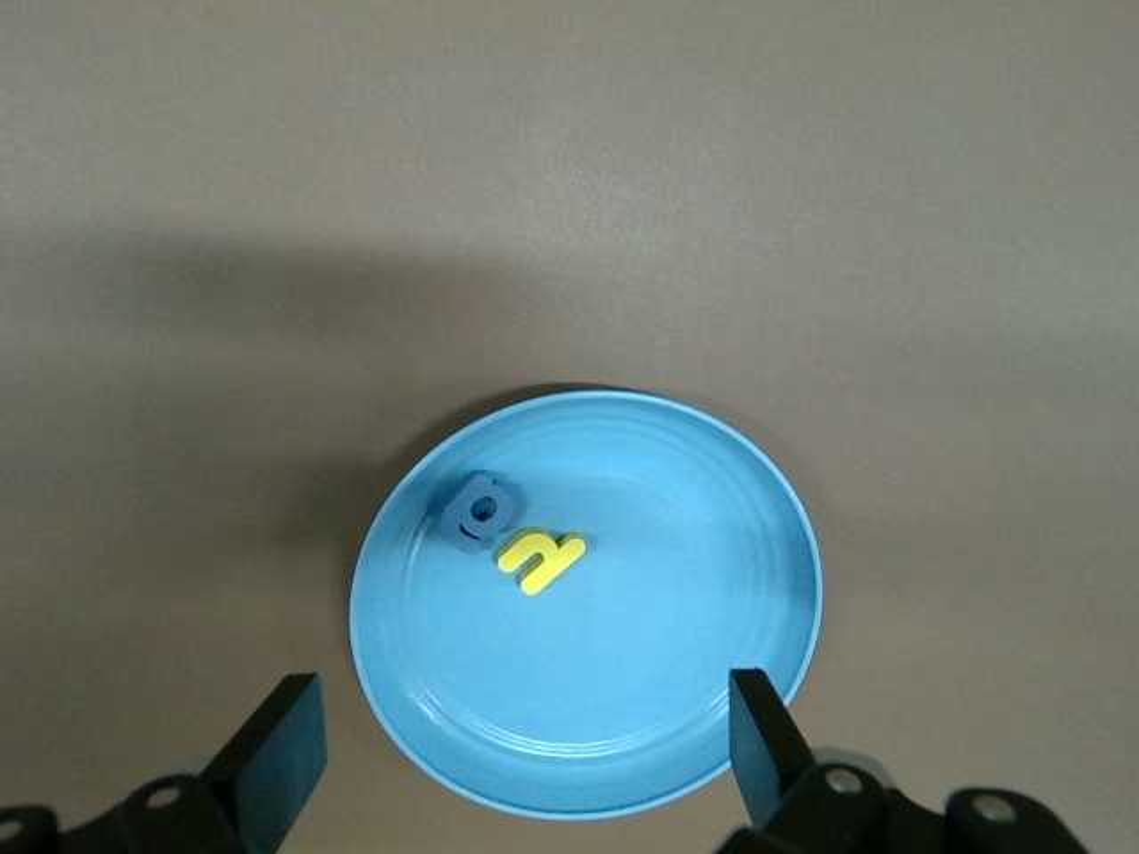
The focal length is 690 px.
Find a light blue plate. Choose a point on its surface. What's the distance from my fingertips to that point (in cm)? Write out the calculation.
Where the fingertips would meet: at (528, 680), depth ≈ 16.4 cm
Light blue plate: at (712, 589), depth ≈ 30.9 cm
Ahead = object depth − fingertip depth = 30.9 − 16.4 = 14.5 cm
Right of the fingertips ≈ 7.3 cm
Down from the fingertips ≈ 1.2 cm
Straight-line distance = √(ahead² + right² + down²) = √(14.5² + 7.3² + 1.2²) = 16.3 cm
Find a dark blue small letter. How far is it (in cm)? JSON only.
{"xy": [477, 509], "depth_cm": 28.5}
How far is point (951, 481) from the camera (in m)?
0.314
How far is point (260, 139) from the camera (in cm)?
25.0
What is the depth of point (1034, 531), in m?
0.325
